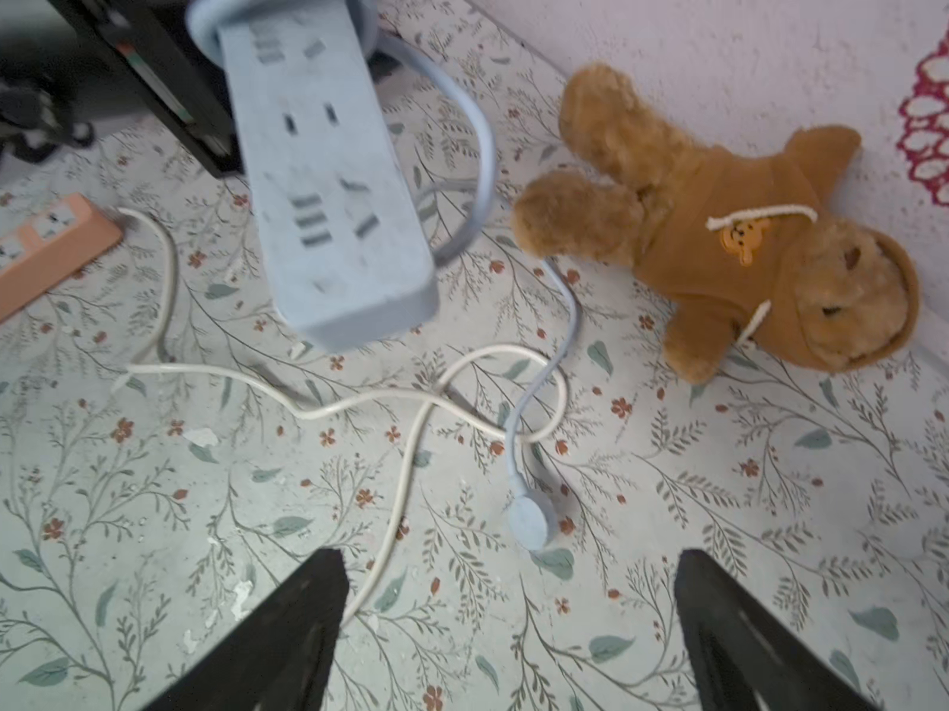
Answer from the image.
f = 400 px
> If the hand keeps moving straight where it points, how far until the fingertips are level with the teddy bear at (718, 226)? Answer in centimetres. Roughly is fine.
25 centimetres.
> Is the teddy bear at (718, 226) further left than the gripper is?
No.
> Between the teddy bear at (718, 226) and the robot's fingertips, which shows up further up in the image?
The teddy bear at (718, 226).
